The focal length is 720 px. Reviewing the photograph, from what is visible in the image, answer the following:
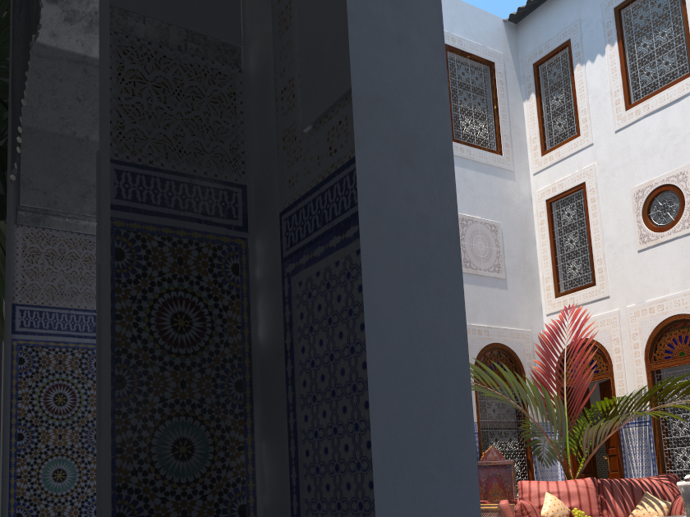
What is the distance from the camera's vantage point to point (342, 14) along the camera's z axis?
3.96ft

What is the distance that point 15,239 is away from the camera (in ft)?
7.43

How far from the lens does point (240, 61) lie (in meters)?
1.55

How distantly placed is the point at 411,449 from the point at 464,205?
6.03 m

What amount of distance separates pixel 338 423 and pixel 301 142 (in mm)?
500

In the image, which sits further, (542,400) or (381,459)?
(542,400)

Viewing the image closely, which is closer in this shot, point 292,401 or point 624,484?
point 292,401

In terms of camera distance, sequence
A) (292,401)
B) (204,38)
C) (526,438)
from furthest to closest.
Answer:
(526,438) > (204,38) > (292,401)

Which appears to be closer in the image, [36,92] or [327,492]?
[327,492]

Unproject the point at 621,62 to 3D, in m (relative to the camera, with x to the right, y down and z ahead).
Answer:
(2.40, -1.68, 6.56)

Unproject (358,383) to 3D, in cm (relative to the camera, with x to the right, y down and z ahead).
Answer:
(2, 18, 105)

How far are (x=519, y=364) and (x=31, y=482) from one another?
5.11 meters

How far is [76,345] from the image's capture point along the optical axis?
2.25 m

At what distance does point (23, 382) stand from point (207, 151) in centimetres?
113

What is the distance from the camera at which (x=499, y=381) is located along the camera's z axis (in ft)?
17.4

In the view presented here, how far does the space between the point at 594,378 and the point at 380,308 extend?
233 inches

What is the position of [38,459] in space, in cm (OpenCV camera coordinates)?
(-91, 59, 209)

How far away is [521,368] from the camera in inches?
256

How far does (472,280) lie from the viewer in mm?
6471

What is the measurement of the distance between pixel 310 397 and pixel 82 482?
1303mm

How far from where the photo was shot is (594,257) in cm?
644

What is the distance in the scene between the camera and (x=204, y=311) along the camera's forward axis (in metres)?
1.35

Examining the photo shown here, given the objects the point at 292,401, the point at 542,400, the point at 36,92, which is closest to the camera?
the point at 292,401
